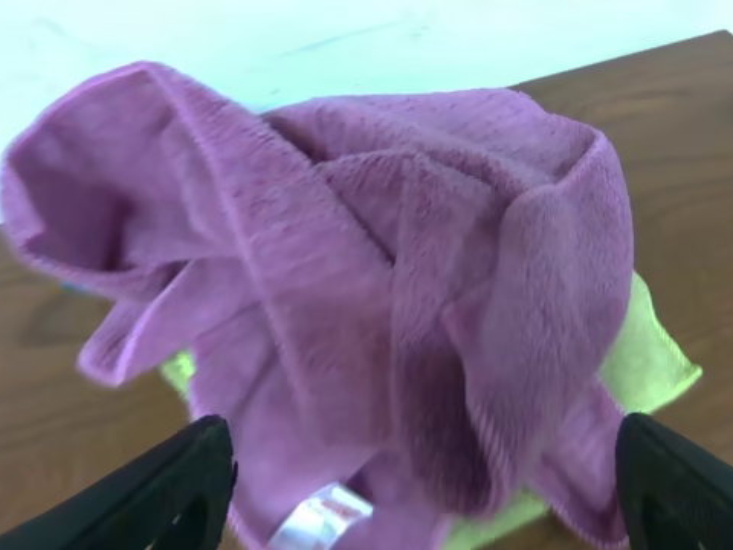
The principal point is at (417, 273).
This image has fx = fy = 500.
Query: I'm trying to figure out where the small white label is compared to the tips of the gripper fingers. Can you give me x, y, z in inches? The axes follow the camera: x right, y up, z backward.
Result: (-1.2, -2.1, -3.5)
